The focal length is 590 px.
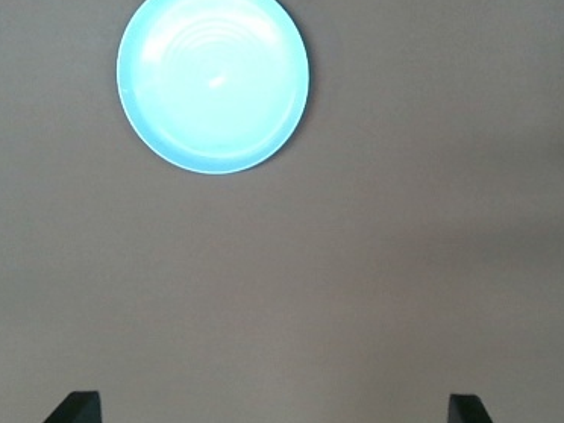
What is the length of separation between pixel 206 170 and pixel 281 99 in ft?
0.33

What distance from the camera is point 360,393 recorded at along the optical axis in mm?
638

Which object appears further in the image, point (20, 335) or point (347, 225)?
point (20, 335)

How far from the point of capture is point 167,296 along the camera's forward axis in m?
0.64

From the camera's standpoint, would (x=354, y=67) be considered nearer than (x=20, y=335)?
Yes

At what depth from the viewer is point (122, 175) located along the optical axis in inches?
24.15

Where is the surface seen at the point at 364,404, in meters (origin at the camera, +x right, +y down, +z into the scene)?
(0.091, 0.210, 0.641)

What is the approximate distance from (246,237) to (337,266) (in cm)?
9.9

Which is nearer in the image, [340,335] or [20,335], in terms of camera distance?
[340,335]

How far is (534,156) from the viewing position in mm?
558

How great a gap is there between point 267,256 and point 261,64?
19.5cm

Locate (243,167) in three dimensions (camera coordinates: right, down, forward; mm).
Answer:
(-37, -43, 578)

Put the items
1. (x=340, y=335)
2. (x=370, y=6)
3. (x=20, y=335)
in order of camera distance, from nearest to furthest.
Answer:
(x=370, y=6)
(x=340, y=335)
(x=20, y=335)

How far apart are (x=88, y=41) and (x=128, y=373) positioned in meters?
0.36

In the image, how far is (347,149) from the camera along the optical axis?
57.9cm

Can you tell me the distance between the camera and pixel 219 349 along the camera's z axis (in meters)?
0.65

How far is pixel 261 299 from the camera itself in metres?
0.63

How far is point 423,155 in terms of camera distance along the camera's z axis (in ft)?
1.87

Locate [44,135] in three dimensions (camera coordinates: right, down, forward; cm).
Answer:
(-24.3, -7.8, 61.4)

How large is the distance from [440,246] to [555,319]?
5.65 inches

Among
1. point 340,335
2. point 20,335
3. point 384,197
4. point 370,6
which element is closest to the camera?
point 370,6

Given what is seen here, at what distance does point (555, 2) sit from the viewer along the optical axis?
1.720 feet

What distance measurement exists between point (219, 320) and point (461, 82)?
350mm
